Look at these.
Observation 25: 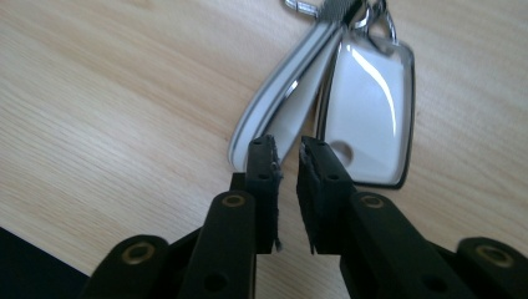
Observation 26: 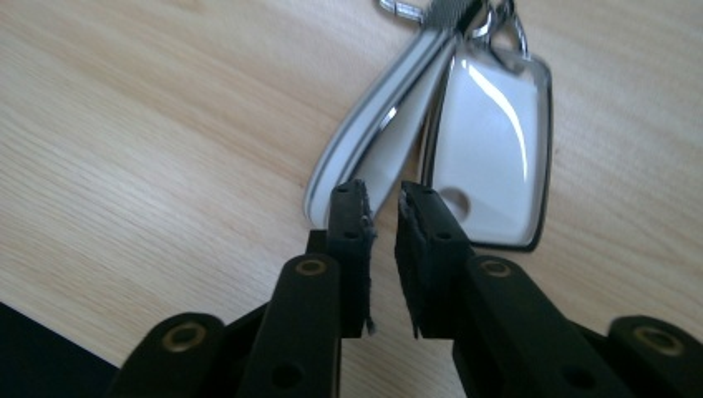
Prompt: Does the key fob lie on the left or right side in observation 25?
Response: Right.

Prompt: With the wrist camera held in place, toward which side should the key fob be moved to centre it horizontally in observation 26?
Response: Left.

